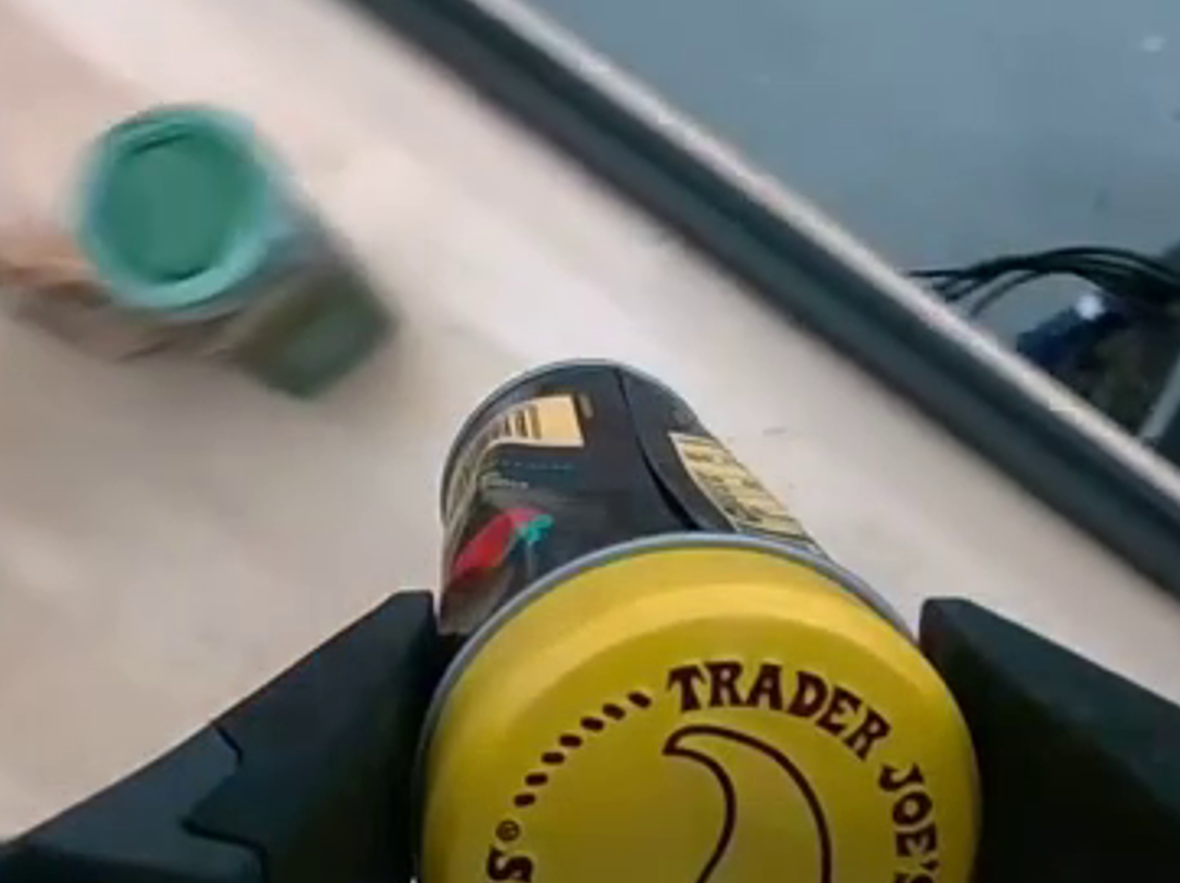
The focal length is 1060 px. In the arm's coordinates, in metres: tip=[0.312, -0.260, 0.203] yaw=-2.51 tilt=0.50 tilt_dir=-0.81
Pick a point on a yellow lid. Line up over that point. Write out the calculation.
Yellow lid: pixel (699, 777)
Spot straight below the gripper: (686, 631)
Gap right in the picture ≈ 0.000 m
Gap up in the picture ≈ -0.010 m
Picture right, in the arm's axes = (cos(yaw), sin(yaw)) = (cos(-2.51), sin(-2.51)) = (-0.807, -0.590)
Picture up, in the arm's axes = (-sin(yaw), cos(yaw)) = (0.590, -0.807)
Move = gap right × picture right + gap up × picture up = 0.000 × (-0.807, -0.590) + (-0.010) × (0.590, -0.807) = (-0.006, 0.008) m
New position = tip + move = (0.312, -0.260) + (-0.006, 0.008) = (0.306, -0.252) m
Distance to move = √((-0.006)² + 0.008²) = 0.010 m
Lined up already (within 0.02 m)? 0.010 < 0.02, so yes
